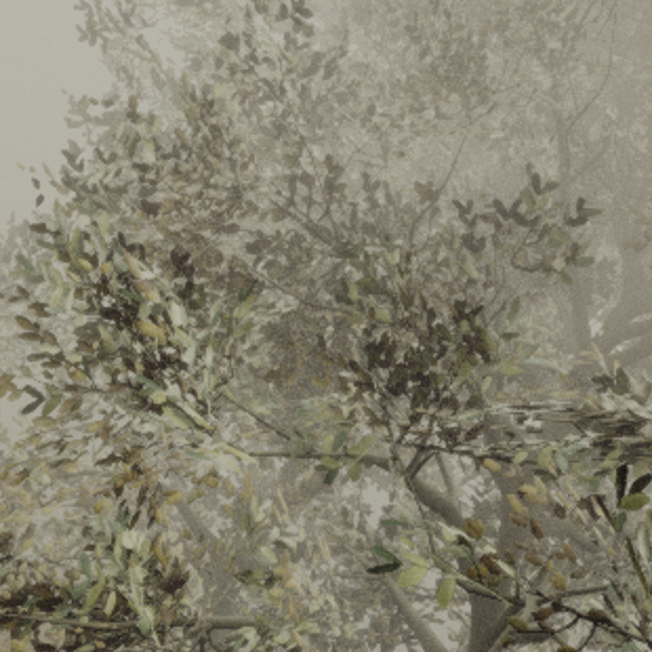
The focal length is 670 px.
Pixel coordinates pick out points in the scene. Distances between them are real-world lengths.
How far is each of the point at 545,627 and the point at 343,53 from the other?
5.59 meters

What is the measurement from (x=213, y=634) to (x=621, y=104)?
10420mm

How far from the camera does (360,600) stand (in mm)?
9768

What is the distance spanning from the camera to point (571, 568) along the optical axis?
9475 millimetres

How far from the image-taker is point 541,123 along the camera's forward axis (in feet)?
34.4

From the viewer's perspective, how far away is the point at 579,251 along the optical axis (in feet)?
16.8

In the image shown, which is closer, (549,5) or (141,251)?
(141,251)

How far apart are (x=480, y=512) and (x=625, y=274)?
12.1 feet

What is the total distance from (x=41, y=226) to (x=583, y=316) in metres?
6.46

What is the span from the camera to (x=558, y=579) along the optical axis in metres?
3.54

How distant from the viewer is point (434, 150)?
1384 centimetres

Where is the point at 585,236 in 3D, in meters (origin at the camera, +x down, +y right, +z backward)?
(-1.61, 4.55, -11.45)

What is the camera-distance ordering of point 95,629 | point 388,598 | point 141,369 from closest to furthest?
point 141,369, point 95,629, point 388,598

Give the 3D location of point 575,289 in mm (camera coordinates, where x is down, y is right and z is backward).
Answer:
(-517, 3215, -8507)

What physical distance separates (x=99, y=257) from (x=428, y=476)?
993 cm

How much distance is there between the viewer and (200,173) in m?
4.86

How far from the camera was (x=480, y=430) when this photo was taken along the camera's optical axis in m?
4.75

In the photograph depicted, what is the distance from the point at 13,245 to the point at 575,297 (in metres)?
11.1

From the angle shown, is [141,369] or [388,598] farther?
[388,598]

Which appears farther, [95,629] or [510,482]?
[510,482]

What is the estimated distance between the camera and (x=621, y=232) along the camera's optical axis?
9.83 meters

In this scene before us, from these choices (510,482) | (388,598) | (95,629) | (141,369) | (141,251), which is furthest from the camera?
(388,598)

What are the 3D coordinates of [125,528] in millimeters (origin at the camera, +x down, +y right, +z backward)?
(1327, -1340, -4779)
